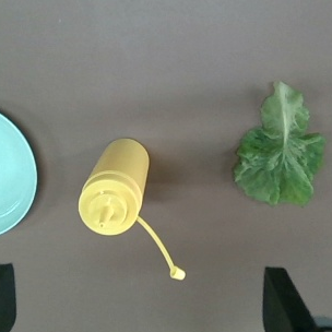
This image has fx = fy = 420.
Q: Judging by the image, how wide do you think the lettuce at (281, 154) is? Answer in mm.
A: 109 mm
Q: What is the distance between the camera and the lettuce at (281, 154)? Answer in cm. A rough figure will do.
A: 56 cm
